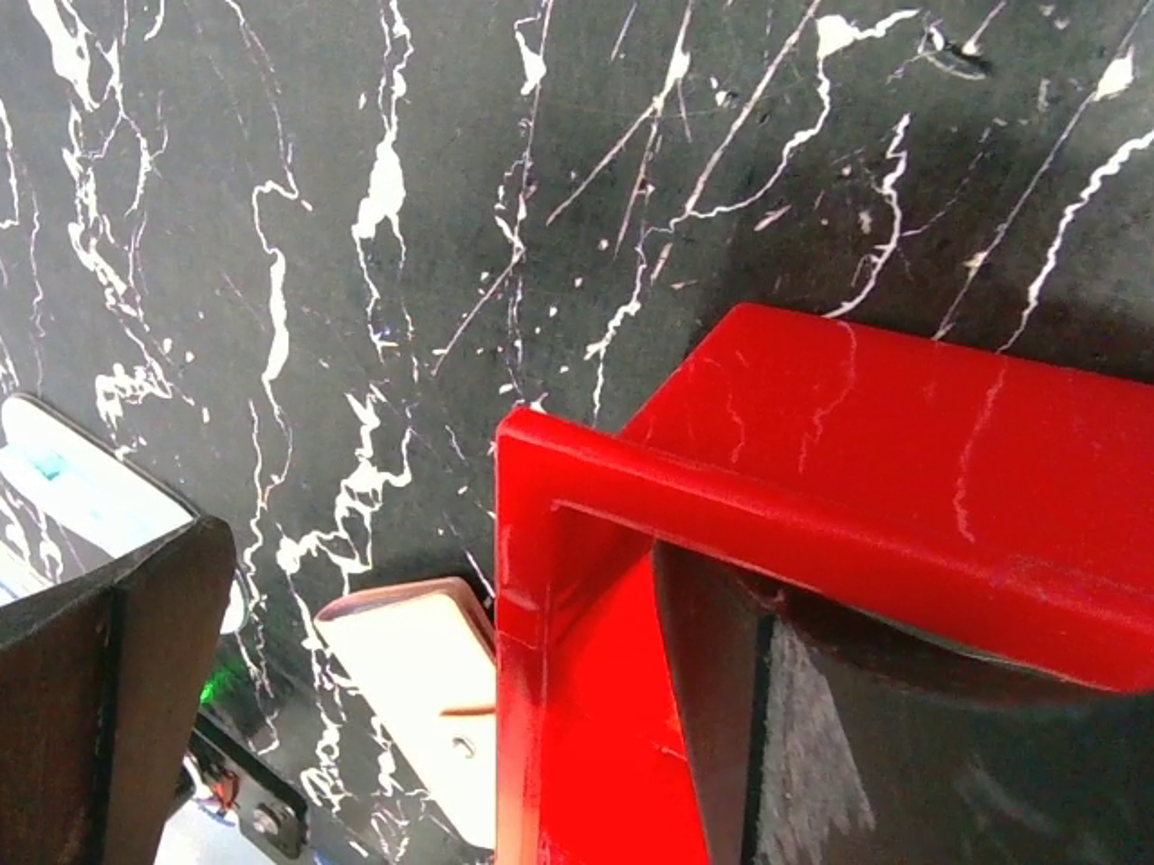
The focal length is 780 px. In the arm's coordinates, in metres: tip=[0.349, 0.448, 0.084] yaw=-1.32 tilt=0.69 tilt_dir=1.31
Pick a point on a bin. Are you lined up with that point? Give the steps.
Bin: pixel (884, 451)
Spot straight below the gripper: (586, 405)
Error right in the image ≈ 0.068 m
Error up in the image ≈ 0.035 m (as if seen from straight overhead; perspective puts the point's pixel below the landing spot)
Image right, in the arm's axes = (cos(yaw), sin(yaw)) = (cos(-1.32), sin(-1.32)) = (0.248, -0.969)
Image up, in the arm's axes = (-sin(yaw), cos(yaw)) = (0.969, 0.248)
Move = error right × image right + error up × image up = 0.068 × (0.248, -0.969) + 0.035 × (0.969, 0.248) = (0.051, -0.057) m
Target = tip + move = (0.349, 0.448) + (0.051, -0.057) = (0.400, 0.391) m
Length of the move = √(0.051² + (-0.057)²) = 0.076 m
Lined up (within 0.02 m)? 0.076 ≥ 0.02, so no
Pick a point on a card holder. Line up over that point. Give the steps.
Card holder: pixel (433, 694)
Spot straight below the gripper: (586, 405)
Error right in the image ≈ -0.038 m
Error up in the image ≈ -0.114 m
Image right, in the arm's axes = (cos(yaw), sin(yaw)) = (cos(-1.32), sin(-1.32)) = (0.248, -0.969)
Image up, in the arm's axes = (-sin(yaw), cos(yaw)) = (0.969, 0.248)
Move = error right × image right + error up × image up = -0.038 × (0.248, -0.969) + (-0.114) × (0.969, 0.248) = (-0.120, 0.009) m
Target = tip + move = (0.349, 0.448) + (-0.120, 0.009) = (0.229, 0.457) m
Length of the move = √((-0.120)² + 0.009²) = 0.120 m
Lined up already (within 0.02 m)? 0.120 ≥ 0.02, so no
